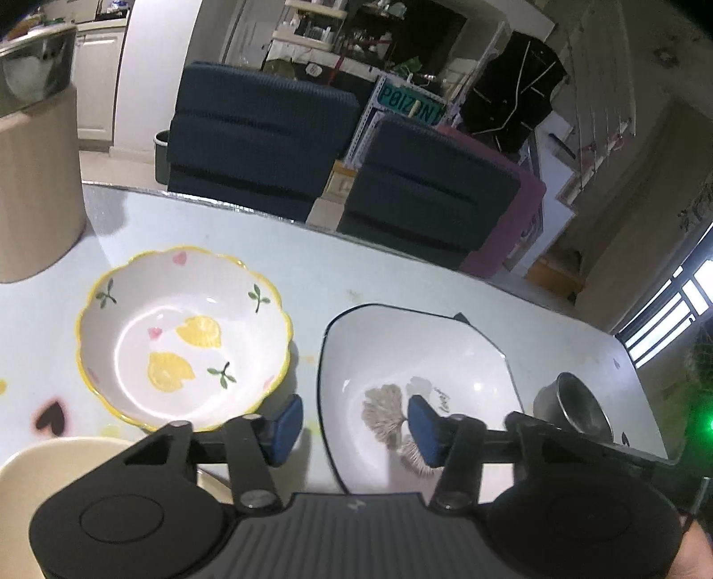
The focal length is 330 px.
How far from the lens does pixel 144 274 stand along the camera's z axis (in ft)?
0.683

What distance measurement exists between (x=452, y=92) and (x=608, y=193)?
5.080 ft

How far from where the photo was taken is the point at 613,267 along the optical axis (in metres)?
1.985

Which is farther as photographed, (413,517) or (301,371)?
(301,371)

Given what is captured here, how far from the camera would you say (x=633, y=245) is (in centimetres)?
178.4

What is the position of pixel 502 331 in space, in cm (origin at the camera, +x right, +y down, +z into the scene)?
(19.1, 0.8, 40.8)

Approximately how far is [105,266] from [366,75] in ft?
5.301

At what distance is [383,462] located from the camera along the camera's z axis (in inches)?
8.61

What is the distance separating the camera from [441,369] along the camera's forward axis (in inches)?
11.09

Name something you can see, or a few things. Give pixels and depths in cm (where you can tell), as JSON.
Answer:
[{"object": "cream bowl", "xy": [67, 459]}, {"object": "scalloped lemon-print bowl", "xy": [183, 339], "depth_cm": 21.9}]

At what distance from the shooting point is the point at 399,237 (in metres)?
0.784

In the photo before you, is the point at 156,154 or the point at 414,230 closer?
the point at 414,230

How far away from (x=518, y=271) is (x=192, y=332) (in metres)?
2.410

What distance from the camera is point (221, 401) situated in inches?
8.00

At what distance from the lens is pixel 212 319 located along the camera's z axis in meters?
0.238

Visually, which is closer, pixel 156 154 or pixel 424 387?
pixel 424 387

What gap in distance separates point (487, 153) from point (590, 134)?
770 mm

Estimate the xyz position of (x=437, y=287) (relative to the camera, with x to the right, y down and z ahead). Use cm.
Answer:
(10.1, -4.6, 40.5)
